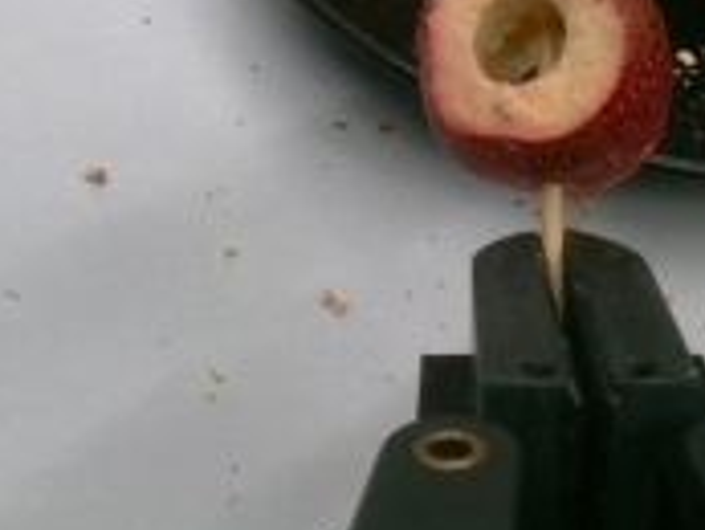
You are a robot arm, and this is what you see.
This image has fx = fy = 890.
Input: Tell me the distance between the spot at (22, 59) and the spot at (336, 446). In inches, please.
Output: Around 4.4 inches
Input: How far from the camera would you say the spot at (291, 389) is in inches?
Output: Around 6.0 inches
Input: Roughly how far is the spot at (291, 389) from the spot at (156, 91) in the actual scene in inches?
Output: Around 3.1 inches
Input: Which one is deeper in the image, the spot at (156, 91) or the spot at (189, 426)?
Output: The spot at (156, 91)
